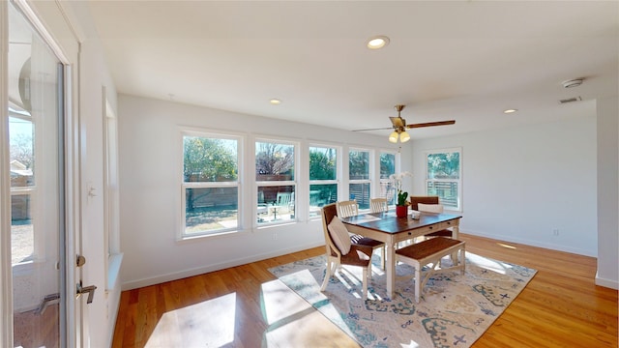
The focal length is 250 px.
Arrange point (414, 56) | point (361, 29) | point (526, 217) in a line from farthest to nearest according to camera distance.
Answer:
1. point (526, 217)
2. point (414, 56)
3. point (361, 29)

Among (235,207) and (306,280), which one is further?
(235,207)

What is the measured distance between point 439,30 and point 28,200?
225 centimetres

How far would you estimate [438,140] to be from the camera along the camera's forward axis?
6.15 metres

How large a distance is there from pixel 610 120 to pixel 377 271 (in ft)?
11.2

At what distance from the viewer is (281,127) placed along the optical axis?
14.1 ft

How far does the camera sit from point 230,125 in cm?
373

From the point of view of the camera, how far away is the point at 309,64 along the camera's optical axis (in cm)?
216

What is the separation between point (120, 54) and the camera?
2004mm

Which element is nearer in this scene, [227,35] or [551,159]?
[227,35]

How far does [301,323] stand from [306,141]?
3.03 metres

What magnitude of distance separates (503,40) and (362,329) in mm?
2602

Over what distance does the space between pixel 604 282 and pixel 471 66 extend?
328 centimetres

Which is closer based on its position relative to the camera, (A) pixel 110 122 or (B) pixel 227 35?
(B) pixel 227 35

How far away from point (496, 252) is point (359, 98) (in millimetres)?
3729

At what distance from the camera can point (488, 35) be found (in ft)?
5.60

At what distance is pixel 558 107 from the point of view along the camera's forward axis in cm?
355

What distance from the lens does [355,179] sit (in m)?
5.49

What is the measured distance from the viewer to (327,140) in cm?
491

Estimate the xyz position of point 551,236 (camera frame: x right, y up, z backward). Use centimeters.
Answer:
(443, -114, -449)

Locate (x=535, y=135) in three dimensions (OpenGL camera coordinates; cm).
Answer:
(429, 73, -466)

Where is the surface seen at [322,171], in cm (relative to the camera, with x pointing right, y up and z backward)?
(26, 5, -496)

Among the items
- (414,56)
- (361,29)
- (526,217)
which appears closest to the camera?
(361,29)
